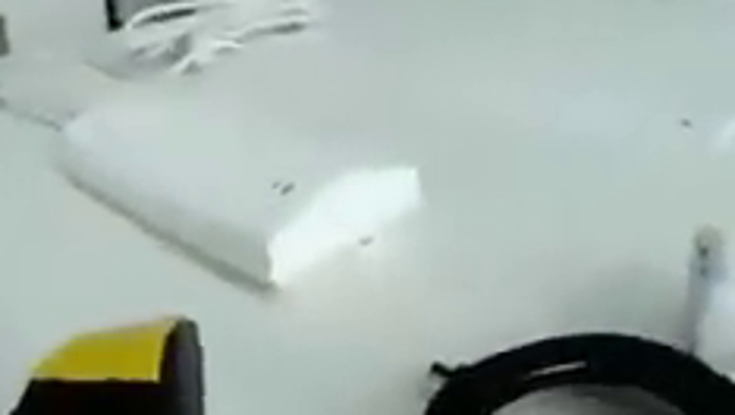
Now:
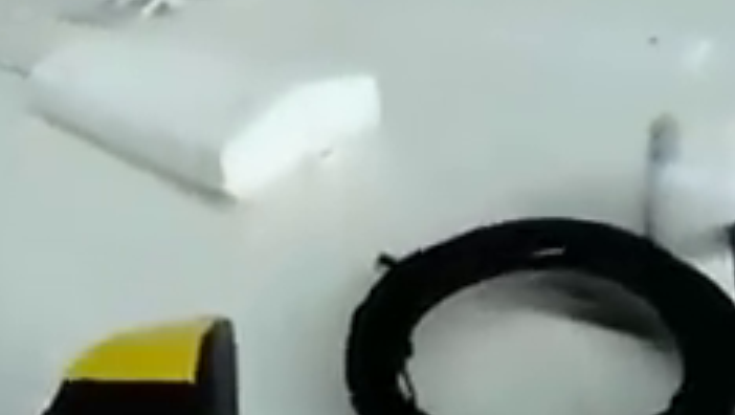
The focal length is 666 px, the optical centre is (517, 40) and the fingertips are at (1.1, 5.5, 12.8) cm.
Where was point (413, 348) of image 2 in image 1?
out of view
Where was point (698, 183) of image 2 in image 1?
out of view
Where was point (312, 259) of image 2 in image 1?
[354, 356]
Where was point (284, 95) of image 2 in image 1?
[329, 184]
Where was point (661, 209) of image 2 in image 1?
[704, 323]
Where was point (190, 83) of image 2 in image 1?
[226, 156]
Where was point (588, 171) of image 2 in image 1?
[630, 271]
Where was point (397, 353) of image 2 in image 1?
out of view
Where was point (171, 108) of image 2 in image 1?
[208, 185]
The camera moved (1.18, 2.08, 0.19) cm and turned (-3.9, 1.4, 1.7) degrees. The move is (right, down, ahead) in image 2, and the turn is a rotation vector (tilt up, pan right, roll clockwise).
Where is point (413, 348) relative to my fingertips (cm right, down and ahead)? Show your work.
In image 1: out of view, so can't triangulate
Depth by eye ≈ 14.0 cm
Right of the camera ≈ -2.4 cm
Down from the camera ≈ 7.1 cm
From the fingertips = (right, down, depth) - fingertips = (-2.4, 7.1, 14.0) - (1.1, 5.5, 12.8) = (-3.5, 1.6, 1.2) cm
Would the fingertips close on that exact spot? maybe
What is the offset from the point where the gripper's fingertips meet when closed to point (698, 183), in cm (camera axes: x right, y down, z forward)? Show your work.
In image 1: out of view, so can't triangulate
Depth by eye ≈ 17.0 cm
Right of the camera ≈ 4.8 cm
Down from the camera ≈ 3.8 cm
From the fingertips = (right, down, depth) - fingertips = (4.8, 3.8, 17.0) - (1.1, 5.5, 12.8) = (3.7, -1.7, 4.2) cm
Would the fingertips close on that exact spot? no
